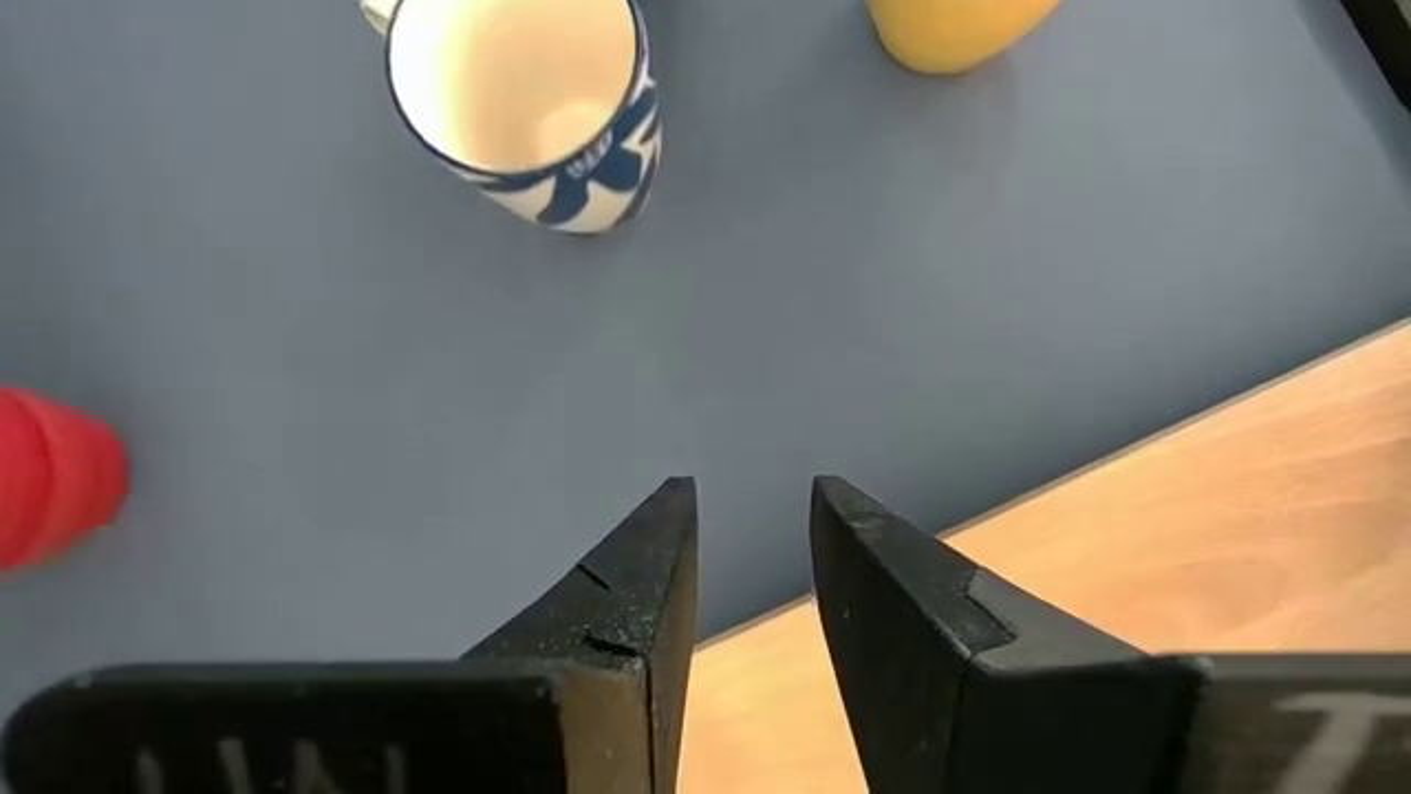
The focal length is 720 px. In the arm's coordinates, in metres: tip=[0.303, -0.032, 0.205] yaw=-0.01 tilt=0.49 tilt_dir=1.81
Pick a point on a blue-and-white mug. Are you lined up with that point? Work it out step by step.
Blue-and-white mug: at (521, 84)
Where the gripper would land: (788, 493)
Offset right in the image ≈ -0.106 m
Offset up in the image ≈ 0.167 m
Image right, in the arm's axes = (cos(yaw), sin(yaw)) = (cos(-0.01), sin(-0.01)) = (1.000, -0.010)
Image up, in the arm's axes = (-sin(yaw), cos(yaw)) = (0.010, 1.000)
Move = offset right * image right + offset up * image up = -0.106 * (1.000, -0.010) + 0.167 * (0.010, 1.000) = (-0.104, 0.168) m
Target = tip + move = (0.303, -0.032) + (-0.104, 0.168) = (0.199, 0.136) m
Distance to move = sqrt((-0.104)^2 + 0.168^2) = 0.198 m
Lined up (within 0.02 m)? 0.198 >= 0.02, so no
